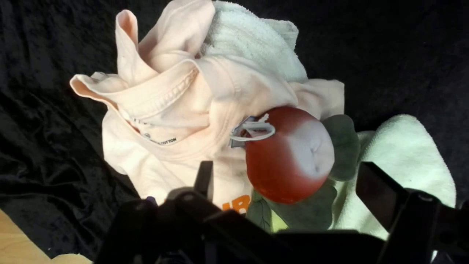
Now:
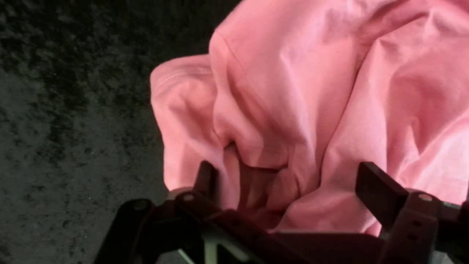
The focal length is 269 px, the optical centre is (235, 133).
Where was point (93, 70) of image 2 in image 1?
out of view
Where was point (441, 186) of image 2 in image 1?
out of view
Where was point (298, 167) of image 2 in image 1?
out of view
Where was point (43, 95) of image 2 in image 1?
out of view
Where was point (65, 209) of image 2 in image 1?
[402, 56]
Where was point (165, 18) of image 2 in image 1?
out of view
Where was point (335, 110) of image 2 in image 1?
out of view
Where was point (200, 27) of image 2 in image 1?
out of view
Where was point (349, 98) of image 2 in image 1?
out of view
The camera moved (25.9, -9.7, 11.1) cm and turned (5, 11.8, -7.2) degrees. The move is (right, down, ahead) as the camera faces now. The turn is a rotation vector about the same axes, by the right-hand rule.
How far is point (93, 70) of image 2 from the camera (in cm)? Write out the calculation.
Match in image 1: out of view, so can't triangulate
Depth by eye: about 18.7 cm
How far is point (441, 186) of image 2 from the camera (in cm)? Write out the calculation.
Match in image 1: out of view, so can't triangulate
Depth by eye: about 20.3 cm
